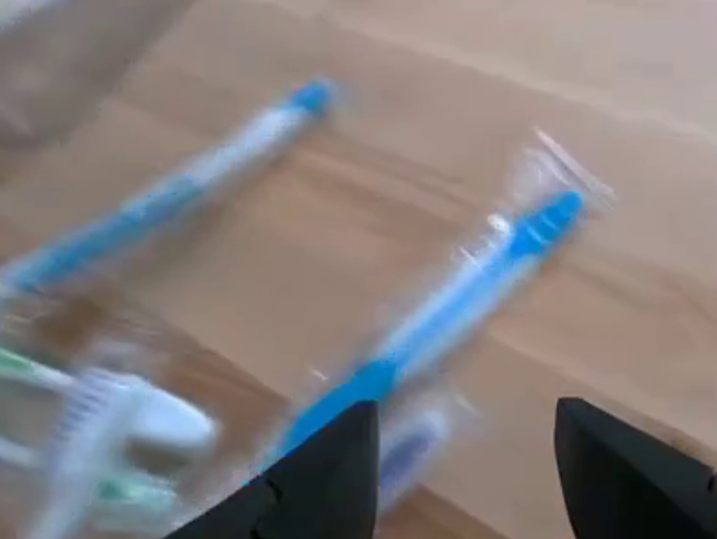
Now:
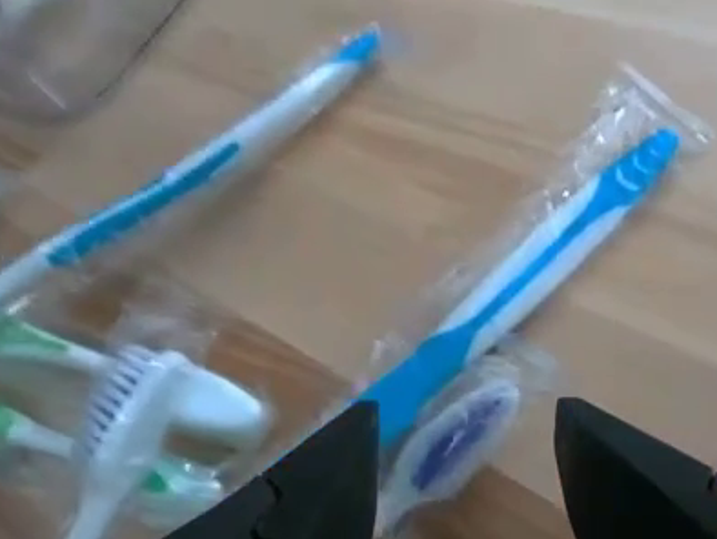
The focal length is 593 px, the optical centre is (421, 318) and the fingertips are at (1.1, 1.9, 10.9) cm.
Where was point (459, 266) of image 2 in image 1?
[391, 302]
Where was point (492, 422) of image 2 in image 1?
[420, 443]
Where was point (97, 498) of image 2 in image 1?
[58, 504]
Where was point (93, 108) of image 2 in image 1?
[57, 136]
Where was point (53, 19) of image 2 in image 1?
[17, 47]
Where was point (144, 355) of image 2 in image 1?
[106, 377]
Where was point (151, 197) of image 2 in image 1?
[117, 228]
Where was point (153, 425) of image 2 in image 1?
[114, 439]
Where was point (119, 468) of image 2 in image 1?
[81, 478]
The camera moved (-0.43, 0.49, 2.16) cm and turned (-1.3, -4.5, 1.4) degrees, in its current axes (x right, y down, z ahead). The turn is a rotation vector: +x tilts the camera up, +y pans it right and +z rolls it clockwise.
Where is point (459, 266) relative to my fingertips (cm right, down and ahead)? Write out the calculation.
Match in image 1: (391, 302)
Lens distortion: small
Without the rotation = (391, 302) rotated by (1.3, 4.5, -1.4) degrees = (437, 289)
Disparity in y = 289 - 266 = 23 px
Pixels from centre = 289 - 318 = -29 px
Depth = (focal length * move down - pixels from centre * move ahead) / disparity = (593 * 0.49 - (-29) * 2.16) / 23 = (290.57 - (-62.64)) / 23 = 353.21 / 23 = 15.4 cm
Right of the camera = (x - centre x) * depth / focal length = (459 - 421) * 15.4 / 593 = 1.0 cm
Down from the camera = (y - centre y) * depth / focal length = (266 - 318) * 15.4 / 593 = -1.4 cm
From the fingertips = (right, down, depth) - fingertips = (1.0, -1.4, 15.4) - (1.1, 1.9, 10.9) = (-0.1, -3.3, 4.5) cm
If I closed now, would that point be between the fingertips? no
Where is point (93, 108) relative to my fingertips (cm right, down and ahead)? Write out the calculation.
Match in image 1: (57, 136)
Lens distortion: small
Without the rotation = (57, 136) rotated by (1.3, 4.5, -1.4) degrees = (112, 138)
Disparity in y = 138 - 108 = 30 px
Pixels from centre = 138 - 318 = -180 px
Depth = (focal length * move down - pixels from centre * move ahead) / disparity = (593 * 0.49 - (-180) * 2.16) / 30 = (290.57 - (-388.8)) / 30 = 679.37 / 30 = 22.6 cm
Right of the camera ≈ -12.6 cm
Down from the camera ≈ -8.1 cm
From the fingertips = (right, down, depth) - fingertips = (-12.6, -8.1, 22.6) - (1.1, 1.9, 10.9) = (-13.7, -10.0, 11.7) cm
If I closed now, would that point be between the fingertips? no
